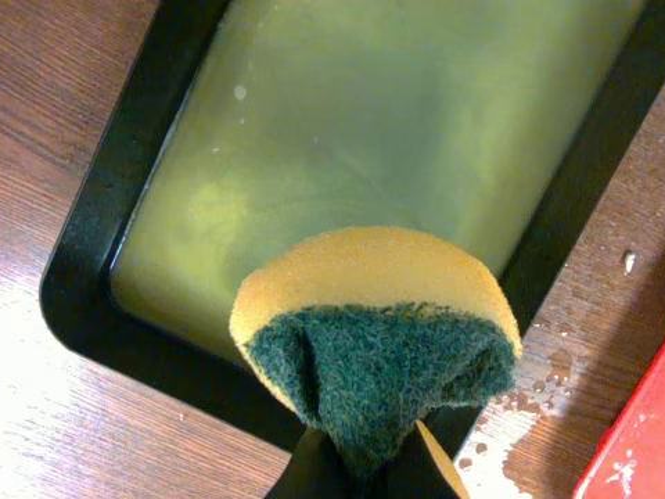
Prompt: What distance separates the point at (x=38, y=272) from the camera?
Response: 23.7 cm.

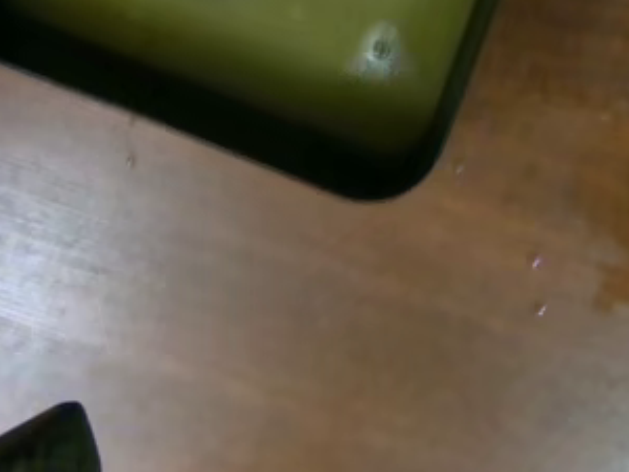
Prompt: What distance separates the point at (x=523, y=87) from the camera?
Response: 22.9 cm.

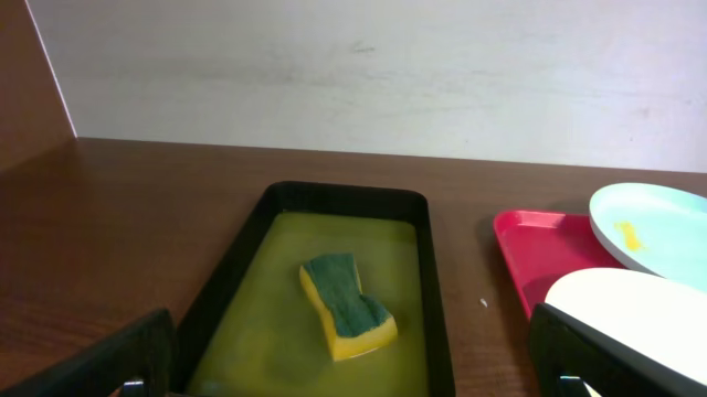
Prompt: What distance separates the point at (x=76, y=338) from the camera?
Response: 28.6 cm.

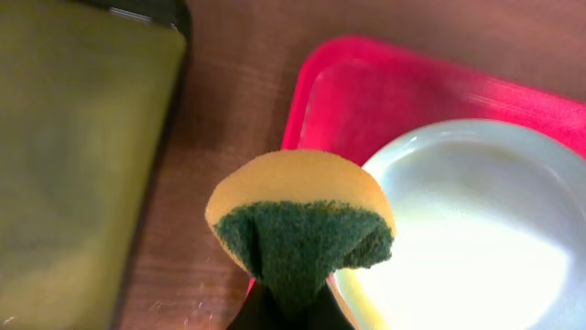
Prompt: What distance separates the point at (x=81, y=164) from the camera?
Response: 20.5 cm.

